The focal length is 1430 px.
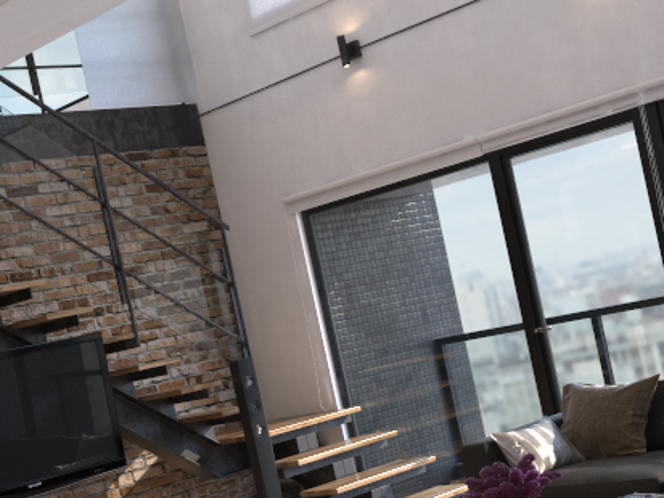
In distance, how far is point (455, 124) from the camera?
828 cm

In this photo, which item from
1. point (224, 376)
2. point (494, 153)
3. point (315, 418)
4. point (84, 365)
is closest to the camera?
point (84, 365)

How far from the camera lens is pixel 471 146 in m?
8.21

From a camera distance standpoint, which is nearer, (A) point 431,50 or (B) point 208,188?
(A) point 431,50

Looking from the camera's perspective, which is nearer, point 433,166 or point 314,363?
point 433,166

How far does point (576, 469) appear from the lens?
263 inches

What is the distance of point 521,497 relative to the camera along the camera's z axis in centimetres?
531

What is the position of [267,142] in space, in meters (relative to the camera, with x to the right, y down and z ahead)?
(-0.42, -0.69, 9.34)

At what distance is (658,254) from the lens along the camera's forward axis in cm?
758

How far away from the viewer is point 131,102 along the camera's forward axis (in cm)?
927

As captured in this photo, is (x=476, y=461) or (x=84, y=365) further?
(x=84, y=365)

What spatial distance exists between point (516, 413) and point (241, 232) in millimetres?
2383

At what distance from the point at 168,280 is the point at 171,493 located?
1.67 m

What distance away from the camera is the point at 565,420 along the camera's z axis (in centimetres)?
723

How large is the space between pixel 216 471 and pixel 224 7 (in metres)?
3.06

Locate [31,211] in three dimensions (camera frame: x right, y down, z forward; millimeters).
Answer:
(-1586, -200, 7476)

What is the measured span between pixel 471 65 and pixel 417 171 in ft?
2.36

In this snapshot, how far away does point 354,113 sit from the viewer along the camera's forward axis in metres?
8.80

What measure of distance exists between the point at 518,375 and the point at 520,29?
194 cm

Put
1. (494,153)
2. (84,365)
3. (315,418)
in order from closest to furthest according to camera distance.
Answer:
(84,365) → (494,153) → (315,418)

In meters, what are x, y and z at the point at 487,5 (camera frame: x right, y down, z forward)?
(0.85, -1.33, 8.04)

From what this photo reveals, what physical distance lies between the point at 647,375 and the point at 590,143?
1272 mm

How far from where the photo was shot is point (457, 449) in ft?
28.3
